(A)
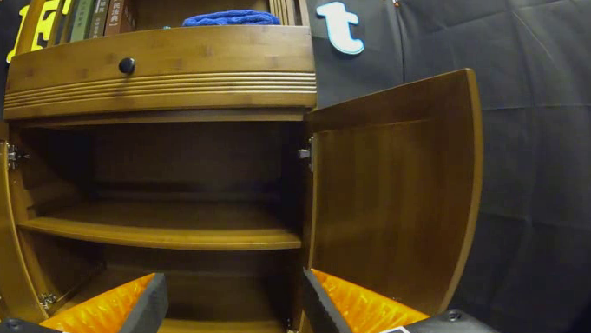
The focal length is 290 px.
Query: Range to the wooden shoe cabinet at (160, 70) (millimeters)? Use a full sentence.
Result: The estimated depth of the wooden shoe cabinet at (160, 70) from the camera is 344 millimeters.
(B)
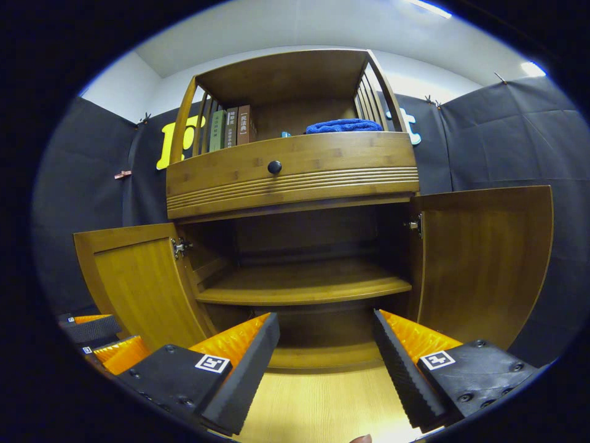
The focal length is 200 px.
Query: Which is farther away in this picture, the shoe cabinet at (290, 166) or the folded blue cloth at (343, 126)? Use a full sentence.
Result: Of the shoe cabinet at (290, 166) and the folded blue cloth at (343, 126), the one with the larger depth is the folded blue cloth.
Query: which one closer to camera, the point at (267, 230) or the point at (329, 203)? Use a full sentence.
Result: Checking the point at (267, 230) against the point at (329, 203), the one with less depth is the point at (329, 203).
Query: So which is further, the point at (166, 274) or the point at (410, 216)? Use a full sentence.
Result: Between the point at (166, 274) and the point at (410, 216), the more distant from the lens is the point at (410, 216).
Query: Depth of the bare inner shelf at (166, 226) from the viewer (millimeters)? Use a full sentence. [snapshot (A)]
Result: The camera is separated from the bare inner shelf at (166, 226) by 466 millimeters.
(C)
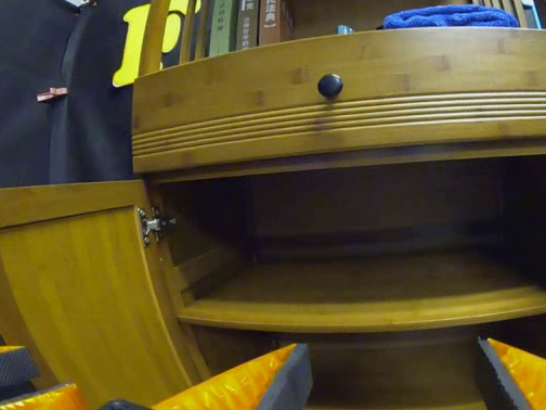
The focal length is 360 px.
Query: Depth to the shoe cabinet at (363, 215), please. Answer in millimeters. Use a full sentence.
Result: The range from the camera to the shoe cabinet at (363, 215) is 740 millimeters.
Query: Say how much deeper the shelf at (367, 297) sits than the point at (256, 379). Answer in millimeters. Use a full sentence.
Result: The shelf at (367, 297) is farther from the camera than the point at (256, 379) by 350 millimeters.
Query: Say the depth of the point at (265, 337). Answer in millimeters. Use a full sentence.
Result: From the viewpoint of this photo, the point at (265, 337) is 810 millimeters away.
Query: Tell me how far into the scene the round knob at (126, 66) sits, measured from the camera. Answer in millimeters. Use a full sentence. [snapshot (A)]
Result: The distance from the camera to the round knob at (126, 66) is 315 millimeters.
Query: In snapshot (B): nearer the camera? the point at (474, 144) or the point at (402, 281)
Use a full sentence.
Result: Of the point at (402, 281) and the point at (474, 144), the one nearer the lens is the point at (402, 281).
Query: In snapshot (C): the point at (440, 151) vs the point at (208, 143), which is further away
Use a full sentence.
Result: Of the point at (440, 151) and the point at (208, 143), the one farther from the camera is the point at (208, 143).
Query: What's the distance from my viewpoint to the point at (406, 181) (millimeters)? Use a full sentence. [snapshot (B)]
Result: The z-distance from the camera to the point at (406, 181) is 333 millimeters.
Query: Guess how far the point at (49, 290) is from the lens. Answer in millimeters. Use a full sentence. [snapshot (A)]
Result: The point at (49, 290) sits 366 millimeters from the camera.
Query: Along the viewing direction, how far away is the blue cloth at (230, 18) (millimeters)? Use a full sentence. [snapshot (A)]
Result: The blue cloth at (230, 18) appears at a camera distance of 446 millimeters.
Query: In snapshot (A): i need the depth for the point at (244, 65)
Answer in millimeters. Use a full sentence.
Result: The distance between the camera and the point at (244, 65) comes out to 373 millimeters.
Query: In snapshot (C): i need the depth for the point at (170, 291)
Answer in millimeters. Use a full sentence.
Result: From the look of it, the point at (170, 291) is 458 millimeters from the camera.
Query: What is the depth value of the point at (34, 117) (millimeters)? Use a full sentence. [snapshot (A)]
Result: In camera coordinates, the point at (34, 117) has a depth of 290 millimeters.
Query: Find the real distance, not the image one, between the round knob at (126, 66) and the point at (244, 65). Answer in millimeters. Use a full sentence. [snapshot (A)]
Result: Taking depth into account, the round knob at (126, 66) and the point at (244, 65) are 174 millimeters apart.
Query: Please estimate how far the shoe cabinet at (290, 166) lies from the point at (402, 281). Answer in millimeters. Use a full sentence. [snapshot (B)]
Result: Taking depth into account, the shoe cabinet at (290, 166) and the point at (402, 281) are 385 millimeters apart.
